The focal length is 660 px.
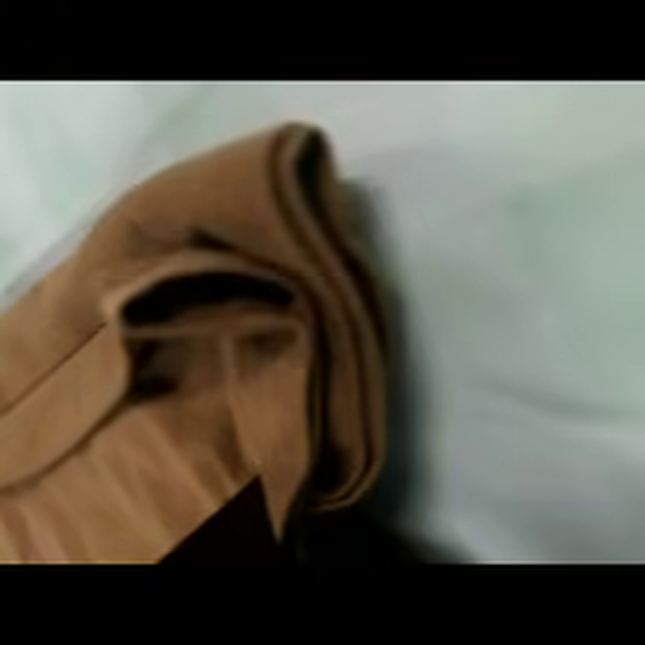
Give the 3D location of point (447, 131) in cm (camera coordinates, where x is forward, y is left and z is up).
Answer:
(11.1, -2.8, 3.8)

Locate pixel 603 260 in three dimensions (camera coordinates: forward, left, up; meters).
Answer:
(0.103, -0.050, 0.015)

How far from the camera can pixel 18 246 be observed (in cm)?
25.5

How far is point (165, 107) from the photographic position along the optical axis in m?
0.159

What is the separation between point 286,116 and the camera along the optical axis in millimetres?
135

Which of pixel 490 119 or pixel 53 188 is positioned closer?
pixel 490 119

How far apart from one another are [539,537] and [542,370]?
0.038 metres

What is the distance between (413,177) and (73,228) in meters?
0.135

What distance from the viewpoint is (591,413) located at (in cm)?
11.5

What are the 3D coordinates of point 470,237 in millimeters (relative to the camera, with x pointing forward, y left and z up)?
(117, -34, 21)

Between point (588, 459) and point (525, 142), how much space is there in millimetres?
57

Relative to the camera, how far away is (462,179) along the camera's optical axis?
0.371 feet

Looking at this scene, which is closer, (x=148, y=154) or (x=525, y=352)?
(x=525, y=352)

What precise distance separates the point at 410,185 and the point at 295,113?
30 millimetres

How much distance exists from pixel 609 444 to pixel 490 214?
45 millimetres

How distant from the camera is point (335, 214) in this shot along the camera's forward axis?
12.6cm

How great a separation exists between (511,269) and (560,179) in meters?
0.018

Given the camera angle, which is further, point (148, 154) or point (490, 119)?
point (148, 154)

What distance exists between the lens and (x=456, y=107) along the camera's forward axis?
108 millimetres

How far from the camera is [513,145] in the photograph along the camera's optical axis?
0.342 feet

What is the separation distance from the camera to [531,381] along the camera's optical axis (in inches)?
4.77
